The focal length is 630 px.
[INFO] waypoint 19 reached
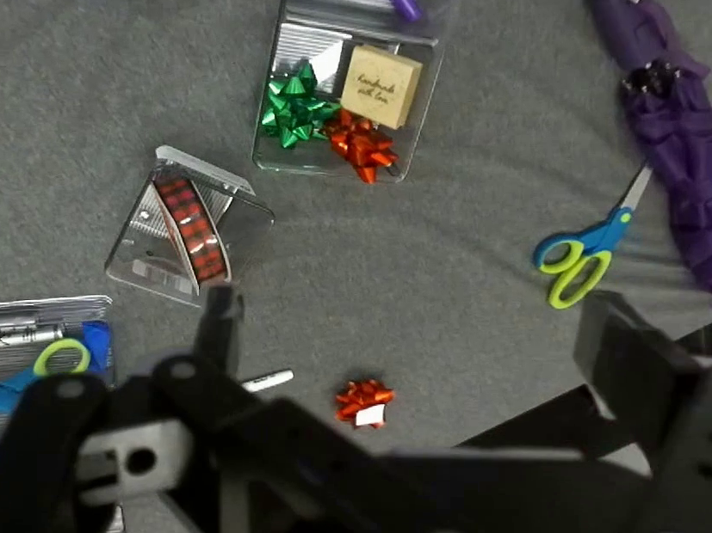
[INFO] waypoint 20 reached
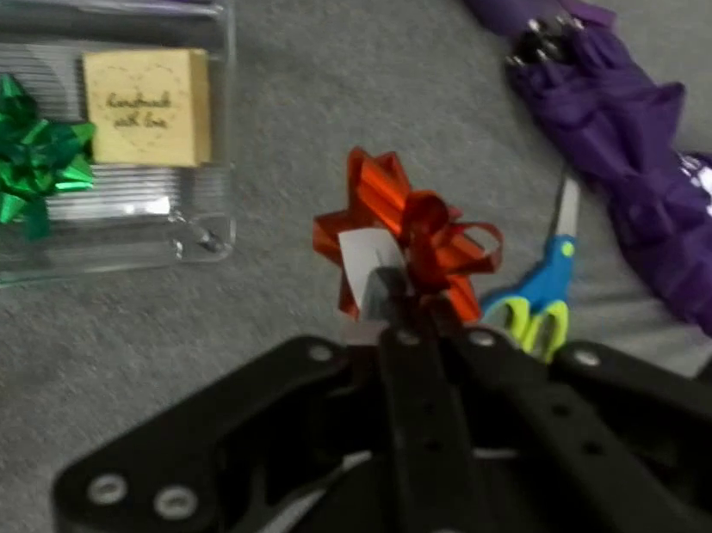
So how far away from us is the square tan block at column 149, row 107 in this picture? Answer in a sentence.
The picture puts the square tan block at column 149, row 107 at a depth of 27.9 cm.
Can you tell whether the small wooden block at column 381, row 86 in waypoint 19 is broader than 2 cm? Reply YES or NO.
YES
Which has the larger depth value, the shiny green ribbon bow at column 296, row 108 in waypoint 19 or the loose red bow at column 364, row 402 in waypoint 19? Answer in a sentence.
Out of the shiny green ribbon bow at column 296, row 108 in waypoint 19 and the loose red bow at column 364, row 402 in waypoint 19, the one further from the camera is the loose red bow.
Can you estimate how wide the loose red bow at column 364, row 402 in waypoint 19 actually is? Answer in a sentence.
The loose red bow at column 364, row 402 in waypoint 19 has a width of 5.4 cm.
